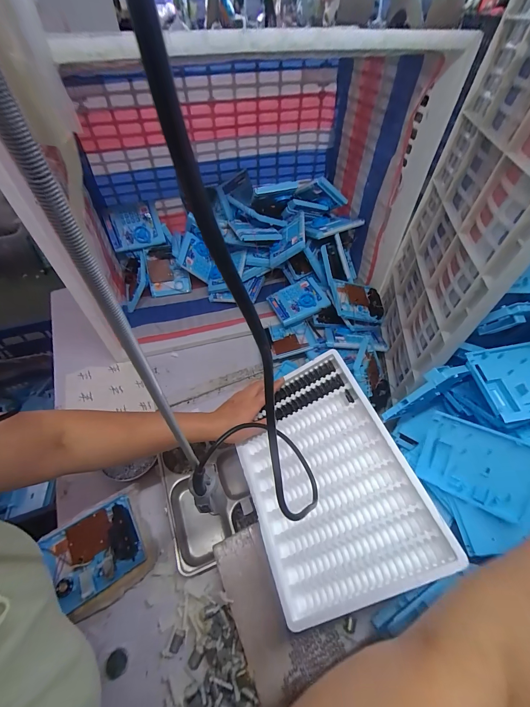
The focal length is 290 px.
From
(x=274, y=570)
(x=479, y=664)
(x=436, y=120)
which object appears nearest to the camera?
(x=479, y=664)

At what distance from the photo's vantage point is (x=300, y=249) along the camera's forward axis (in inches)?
33.70

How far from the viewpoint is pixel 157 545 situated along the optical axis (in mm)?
569

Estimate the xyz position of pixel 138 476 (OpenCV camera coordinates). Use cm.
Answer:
(-27.8, 27.0, 62.9)

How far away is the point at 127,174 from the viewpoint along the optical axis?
845 millimetres

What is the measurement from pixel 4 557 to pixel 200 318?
0.727 meters

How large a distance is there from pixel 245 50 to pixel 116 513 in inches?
32.81

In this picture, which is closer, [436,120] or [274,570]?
[274,570]

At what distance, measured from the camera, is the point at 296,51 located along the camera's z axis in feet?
1.502

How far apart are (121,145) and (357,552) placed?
3.540 feet

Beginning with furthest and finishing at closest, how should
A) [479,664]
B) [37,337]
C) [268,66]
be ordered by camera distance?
[37,337], [268,66], [479,664]

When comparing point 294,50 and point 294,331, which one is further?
point 294,331

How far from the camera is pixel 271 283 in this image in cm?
104.0

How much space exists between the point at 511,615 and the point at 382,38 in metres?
0.761

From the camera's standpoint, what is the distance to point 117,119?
0.761 meters

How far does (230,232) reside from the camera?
924 millimetres

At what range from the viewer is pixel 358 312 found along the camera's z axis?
837 mm

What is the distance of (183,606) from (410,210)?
39.40 inches

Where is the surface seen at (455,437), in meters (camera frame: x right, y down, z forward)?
(0.330, 0.145, 0.493)

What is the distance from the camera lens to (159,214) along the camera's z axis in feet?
3.155

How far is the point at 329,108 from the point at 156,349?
2.922ft

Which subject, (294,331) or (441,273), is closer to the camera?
(441,273)

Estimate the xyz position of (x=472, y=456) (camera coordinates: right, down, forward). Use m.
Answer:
(0.349, 0.172, 0.479)
